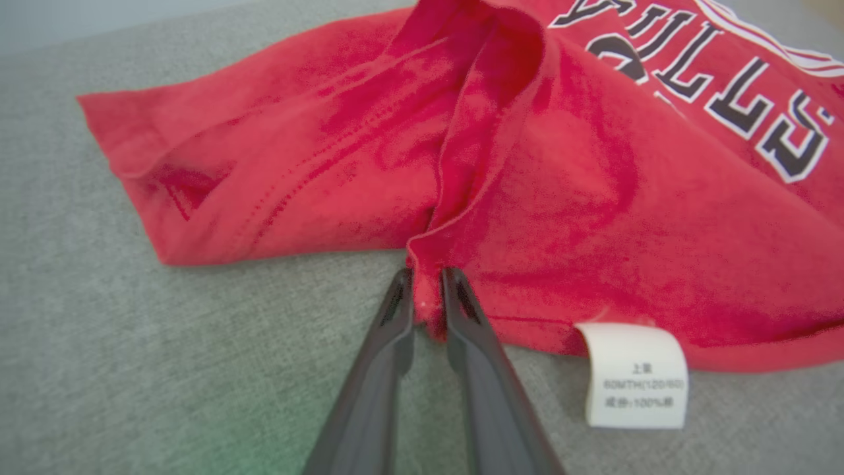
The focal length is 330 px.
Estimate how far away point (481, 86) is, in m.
0.106
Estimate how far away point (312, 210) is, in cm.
9.0
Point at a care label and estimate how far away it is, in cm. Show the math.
Pixel: (637, 398)
Edge pixels: (632, 324), (632, 428)
Size in pixels = 428 - 324 = 104 px
Real size ≈ 2.6 cm
Distance from the camera = focal length × real size / size in pixels = 330 × 2.6 / 104 = 8.2 cm
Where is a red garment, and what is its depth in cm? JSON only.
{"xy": [432, 129], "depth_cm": 10.4}
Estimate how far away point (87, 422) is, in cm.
7.1
